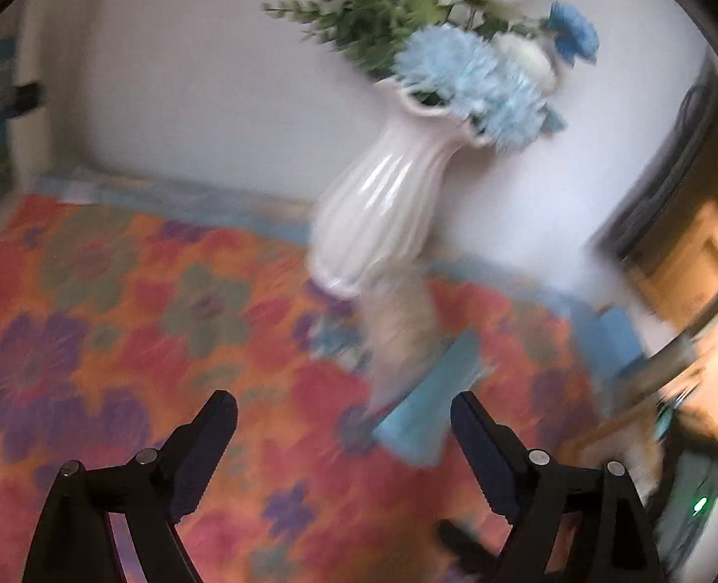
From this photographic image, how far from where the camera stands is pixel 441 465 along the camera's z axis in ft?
0.623

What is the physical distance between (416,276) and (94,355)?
0.744ft

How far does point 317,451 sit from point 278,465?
2.6 centimetres

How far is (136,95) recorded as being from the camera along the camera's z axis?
0.192 m

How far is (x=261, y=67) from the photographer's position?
0.210 metres

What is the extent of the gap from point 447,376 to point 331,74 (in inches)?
10.61

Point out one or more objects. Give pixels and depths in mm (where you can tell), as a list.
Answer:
- small blue patterned cloth (340, 336): 214 mm
- masks (429, 405): 180 mm
- clear plastic packet (400, 328)
- vase (379, 223): 205 mm

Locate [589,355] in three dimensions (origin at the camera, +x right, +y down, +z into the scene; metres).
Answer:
(0.425, 0.107, 0.429)

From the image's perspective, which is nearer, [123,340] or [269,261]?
[123,340]

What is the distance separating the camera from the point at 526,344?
0.332 m

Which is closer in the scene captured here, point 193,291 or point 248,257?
point 193,291

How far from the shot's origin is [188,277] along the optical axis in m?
0.201

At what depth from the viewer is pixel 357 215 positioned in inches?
8.10

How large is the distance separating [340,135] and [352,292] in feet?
0.525

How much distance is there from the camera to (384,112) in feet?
0.858

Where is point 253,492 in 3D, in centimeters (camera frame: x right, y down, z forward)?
(-5.7, 11.1, 13.3)

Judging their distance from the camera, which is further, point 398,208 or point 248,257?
point 248,257

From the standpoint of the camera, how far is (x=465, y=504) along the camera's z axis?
0.574 feet
